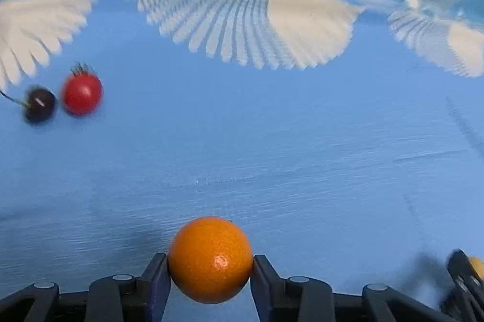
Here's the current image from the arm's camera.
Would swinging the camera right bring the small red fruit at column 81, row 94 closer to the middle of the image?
no
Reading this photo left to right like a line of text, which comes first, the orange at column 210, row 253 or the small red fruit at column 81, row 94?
the small red fruit
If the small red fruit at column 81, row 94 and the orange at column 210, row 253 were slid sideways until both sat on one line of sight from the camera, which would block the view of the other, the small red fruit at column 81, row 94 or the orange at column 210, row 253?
the orange
